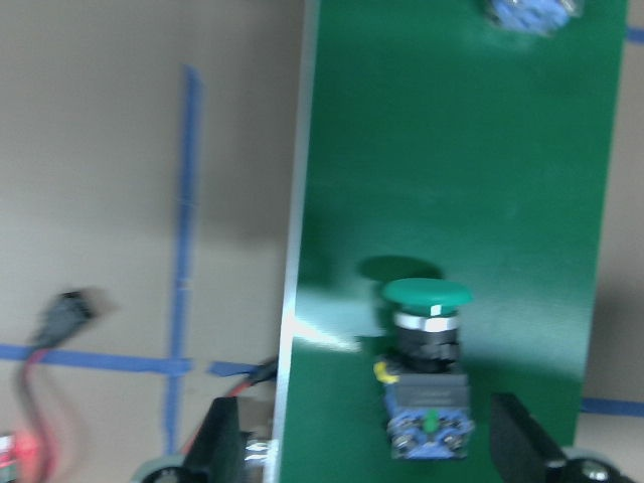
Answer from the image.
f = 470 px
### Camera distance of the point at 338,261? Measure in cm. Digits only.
22.0

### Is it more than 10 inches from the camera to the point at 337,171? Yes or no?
No

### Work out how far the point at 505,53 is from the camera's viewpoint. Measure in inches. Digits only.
8.5

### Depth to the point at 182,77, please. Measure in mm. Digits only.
286

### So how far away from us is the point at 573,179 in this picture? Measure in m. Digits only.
0.221

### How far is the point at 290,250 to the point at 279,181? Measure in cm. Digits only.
8.5

